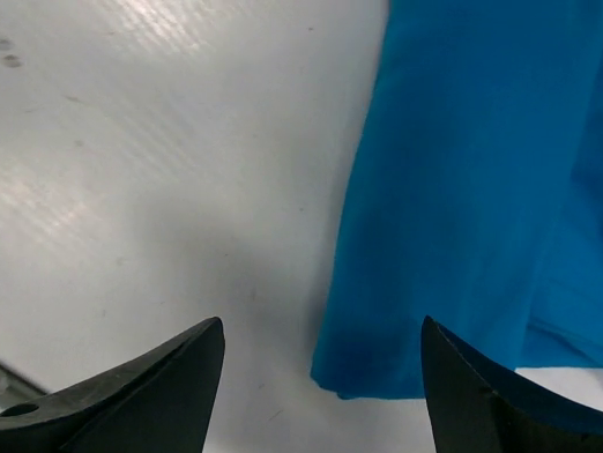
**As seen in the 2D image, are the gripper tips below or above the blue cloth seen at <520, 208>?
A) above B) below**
B

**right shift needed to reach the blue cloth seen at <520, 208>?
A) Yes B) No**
A

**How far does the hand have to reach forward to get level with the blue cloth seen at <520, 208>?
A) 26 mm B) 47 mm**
B

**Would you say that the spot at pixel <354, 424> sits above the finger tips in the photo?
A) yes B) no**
B

